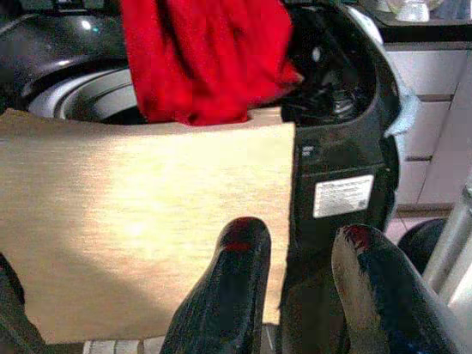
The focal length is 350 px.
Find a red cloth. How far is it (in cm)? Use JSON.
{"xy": [208, 59], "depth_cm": 31.6}
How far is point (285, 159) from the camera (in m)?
0.324
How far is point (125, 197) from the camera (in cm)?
33.6
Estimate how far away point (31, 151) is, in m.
0.319
